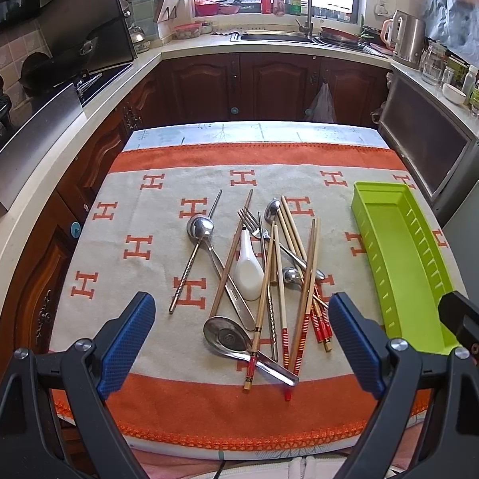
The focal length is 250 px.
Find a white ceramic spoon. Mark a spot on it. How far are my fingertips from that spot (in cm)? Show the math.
Where the fingertips would meet: at (242, 288), depth ≈ 13.1 cm
White ceramic spoon: at (247, 271), depth ≈ 31.8 cm
Ahead = object depth - fingertip depth = 31.8 - 13.1 = 18.7 cm
Right of the fingertips ≈ 0.7 cm
Down from the fingertips ≈ 2.7 cm
Total distance = √(ahead² + right² + down²) = √(18.7² + 0.7² + 2.7²) = 18.9 cm
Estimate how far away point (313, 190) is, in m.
0.427
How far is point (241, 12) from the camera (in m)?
1.113
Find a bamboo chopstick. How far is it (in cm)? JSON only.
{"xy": [269, 251], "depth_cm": 34.1}
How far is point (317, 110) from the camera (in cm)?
105.1
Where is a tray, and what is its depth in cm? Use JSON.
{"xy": [412, 278], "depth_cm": 31.1}
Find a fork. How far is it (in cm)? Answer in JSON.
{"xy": [247, 219], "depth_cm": 38.9}
